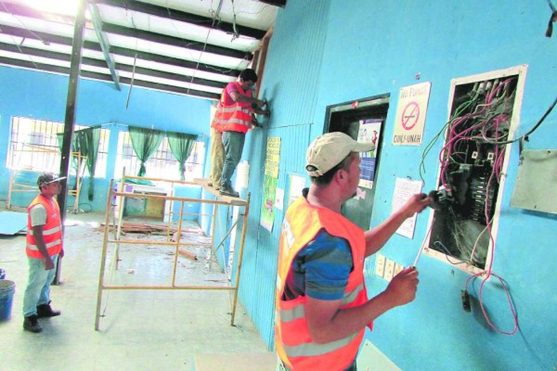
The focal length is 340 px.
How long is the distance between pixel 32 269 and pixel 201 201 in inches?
70.6

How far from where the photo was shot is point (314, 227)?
3.70 ft

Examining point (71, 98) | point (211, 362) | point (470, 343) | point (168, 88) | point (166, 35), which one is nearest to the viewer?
point (470, 343)

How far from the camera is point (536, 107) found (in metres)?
1.15

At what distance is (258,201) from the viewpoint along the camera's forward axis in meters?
4.37

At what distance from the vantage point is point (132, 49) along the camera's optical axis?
673cm

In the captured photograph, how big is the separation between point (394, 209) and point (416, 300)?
461mm

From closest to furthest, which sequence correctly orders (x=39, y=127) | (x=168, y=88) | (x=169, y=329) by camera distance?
(x=169, y=329)
(x=168, y=88)
(x=39, y=127)

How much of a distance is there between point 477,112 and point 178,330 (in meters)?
3.73

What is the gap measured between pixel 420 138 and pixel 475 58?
41cm

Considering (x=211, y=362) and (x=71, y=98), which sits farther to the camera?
(x=71, y=98)

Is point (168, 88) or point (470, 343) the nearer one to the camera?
point (470, 343)

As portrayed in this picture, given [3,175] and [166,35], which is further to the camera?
[3,175]

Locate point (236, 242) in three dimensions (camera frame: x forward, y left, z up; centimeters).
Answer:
(540, 66, -90)

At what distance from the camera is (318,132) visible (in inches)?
111

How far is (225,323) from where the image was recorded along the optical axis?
4219mm

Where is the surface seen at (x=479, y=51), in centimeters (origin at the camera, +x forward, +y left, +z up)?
(139, -82, 54)

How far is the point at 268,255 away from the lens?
3857 mm

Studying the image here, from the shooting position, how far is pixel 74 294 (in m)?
4.55

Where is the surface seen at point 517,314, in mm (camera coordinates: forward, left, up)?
(1156, -808, -435)

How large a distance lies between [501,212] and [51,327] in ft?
14.0

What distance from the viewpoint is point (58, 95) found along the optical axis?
9.98 metres

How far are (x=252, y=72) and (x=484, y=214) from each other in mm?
3392
